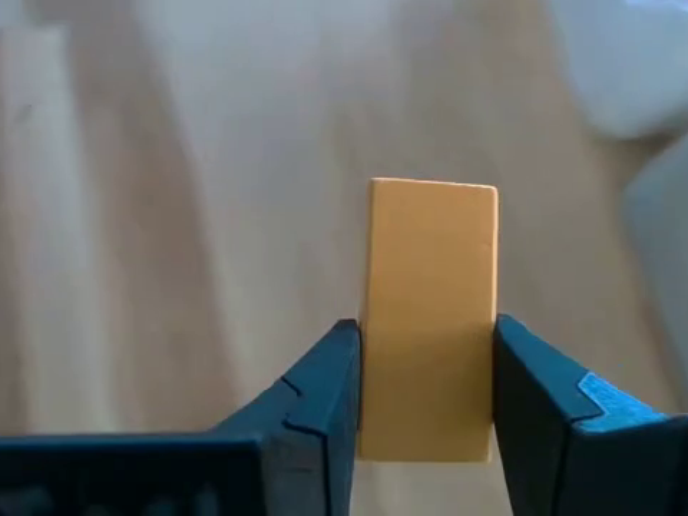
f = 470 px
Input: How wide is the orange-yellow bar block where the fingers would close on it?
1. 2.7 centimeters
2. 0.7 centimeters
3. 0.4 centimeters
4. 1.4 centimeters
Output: 1.
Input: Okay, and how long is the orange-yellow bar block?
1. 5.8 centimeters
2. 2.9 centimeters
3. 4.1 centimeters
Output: 1.
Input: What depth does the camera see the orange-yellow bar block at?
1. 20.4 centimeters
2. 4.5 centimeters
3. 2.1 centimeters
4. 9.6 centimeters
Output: 4.
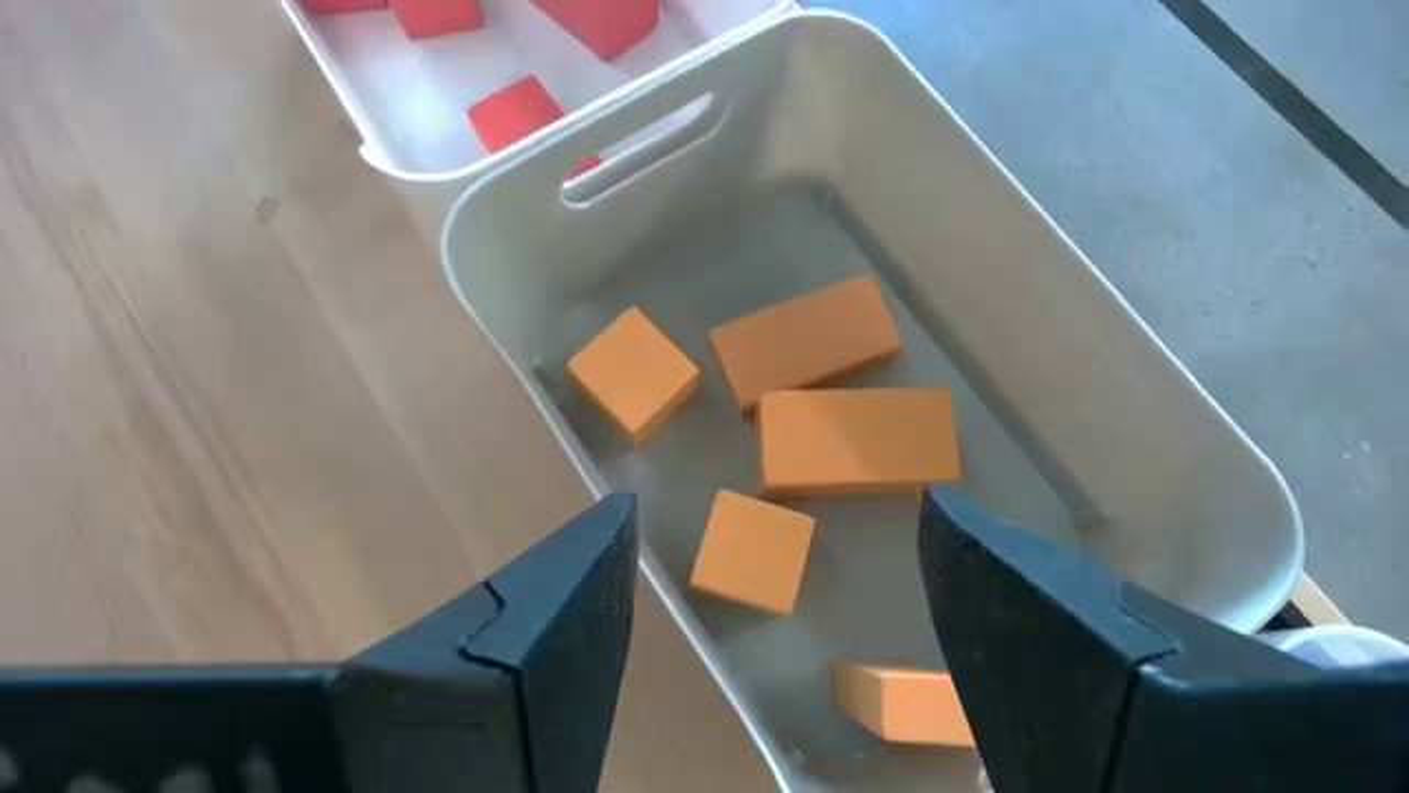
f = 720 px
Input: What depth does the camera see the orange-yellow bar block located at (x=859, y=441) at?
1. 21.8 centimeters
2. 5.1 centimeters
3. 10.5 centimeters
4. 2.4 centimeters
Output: 1.
